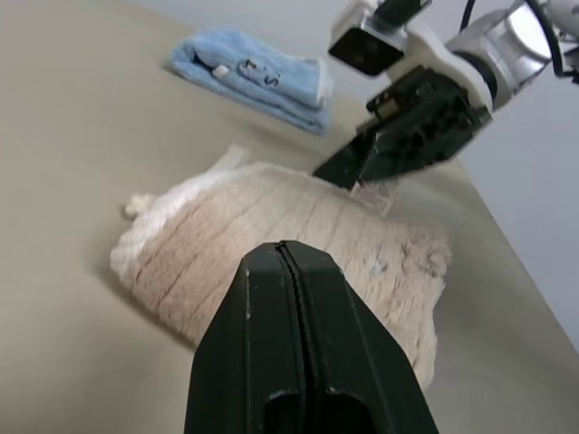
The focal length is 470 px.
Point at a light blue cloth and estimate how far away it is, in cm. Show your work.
Pixel: (226, 62)
Edges: (184, 41), (332, 102)
Span in pixels = √((332 - 184)² + (102 - 41)²) = 160 px
True span ≈ 14.9 cm
Distance = focal length · true span / span in pixels = 470 · 14.9 / 160 = 43.8 cm
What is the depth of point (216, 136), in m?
0.337
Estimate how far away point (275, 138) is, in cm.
38.3
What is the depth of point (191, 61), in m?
0.438
